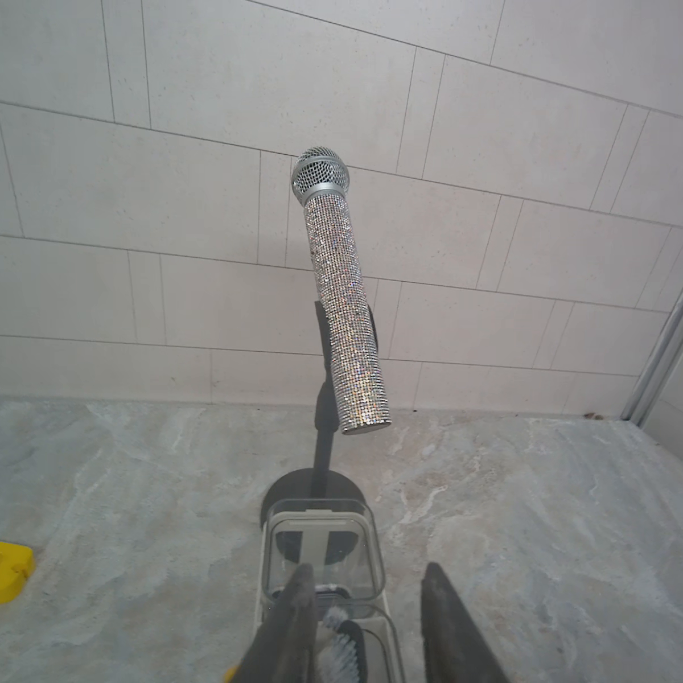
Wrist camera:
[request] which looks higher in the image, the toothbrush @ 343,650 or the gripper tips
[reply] the gripper tips
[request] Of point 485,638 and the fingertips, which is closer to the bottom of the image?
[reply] point 485,638
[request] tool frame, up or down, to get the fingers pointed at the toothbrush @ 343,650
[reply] down
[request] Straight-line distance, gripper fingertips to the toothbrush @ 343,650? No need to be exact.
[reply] roughly 5 cm
